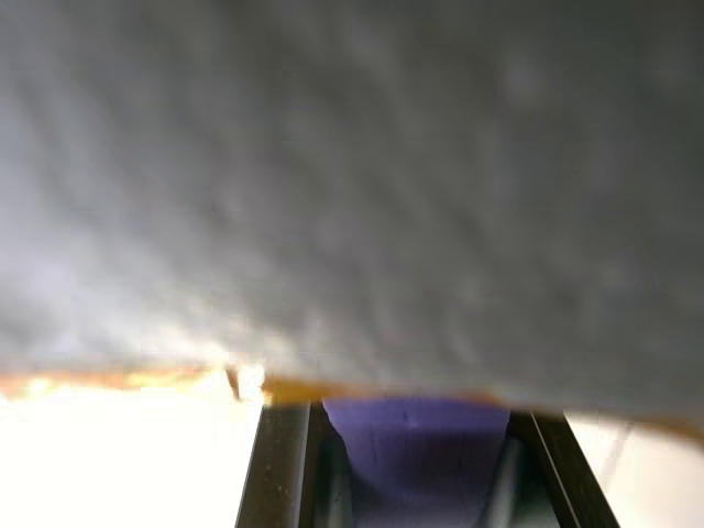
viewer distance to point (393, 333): 55mm
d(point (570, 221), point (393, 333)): 25mm
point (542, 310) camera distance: 52mm
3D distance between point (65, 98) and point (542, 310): 61mm
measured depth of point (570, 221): 49mm
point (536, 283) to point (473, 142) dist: 18mm
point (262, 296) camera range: 56mm
